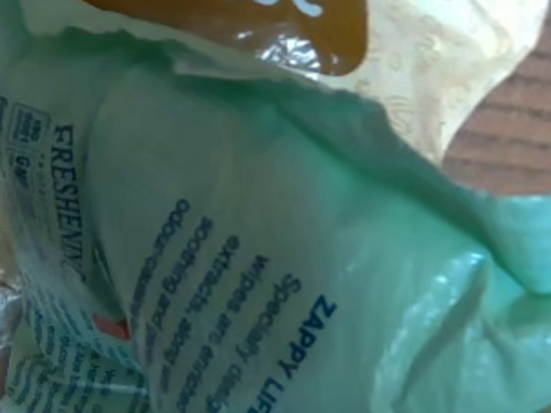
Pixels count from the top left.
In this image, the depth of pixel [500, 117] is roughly 14.3 cm.
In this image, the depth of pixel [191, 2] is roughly 10.4 cm.
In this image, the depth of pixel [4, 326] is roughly 11.9 cm.
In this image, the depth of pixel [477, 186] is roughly 14.6 cm.
